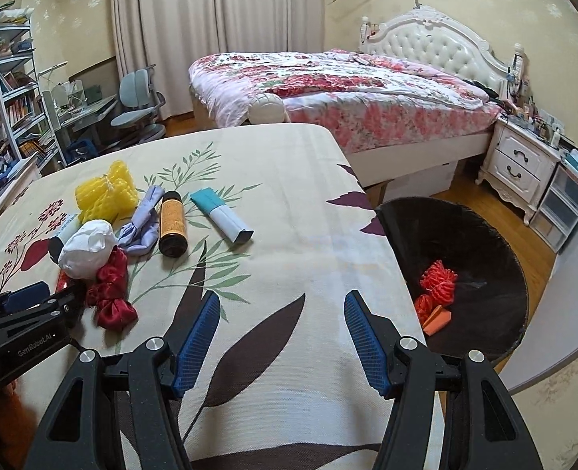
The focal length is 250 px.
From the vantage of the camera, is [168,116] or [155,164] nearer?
[155,164]

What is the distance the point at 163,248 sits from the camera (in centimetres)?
16.9

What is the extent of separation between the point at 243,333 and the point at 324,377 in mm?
54

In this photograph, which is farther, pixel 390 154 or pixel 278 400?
pixel 390 154

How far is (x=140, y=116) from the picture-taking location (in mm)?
1737

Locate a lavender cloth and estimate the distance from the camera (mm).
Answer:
(142, 223), 182 mm

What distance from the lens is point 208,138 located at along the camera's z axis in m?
0.353

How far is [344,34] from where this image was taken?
236.1 centimetres

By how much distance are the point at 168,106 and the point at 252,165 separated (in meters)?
2.777

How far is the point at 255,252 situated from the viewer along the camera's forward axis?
0.605 feet

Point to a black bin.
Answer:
(501, 256)

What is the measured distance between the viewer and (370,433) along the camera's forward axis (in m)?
0.095

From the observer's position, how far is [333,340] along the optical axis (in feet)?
0.449

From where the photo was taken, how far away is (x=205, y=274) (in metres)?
0.169

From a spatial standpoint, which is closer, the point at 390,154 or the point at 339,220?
the point at 339,220

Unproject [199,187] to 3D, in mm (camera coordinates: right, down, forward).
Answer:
(-95, -51, 249)

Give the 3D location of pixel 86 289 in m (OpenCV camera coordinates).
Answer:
(-0.158, 0.043, 0.141)

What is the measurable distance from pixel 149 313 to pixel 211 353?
0.178ft

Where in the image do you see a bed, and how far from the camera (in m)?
(341,92), 0.659 m

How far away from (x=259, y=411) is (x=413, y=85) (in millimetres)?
1211
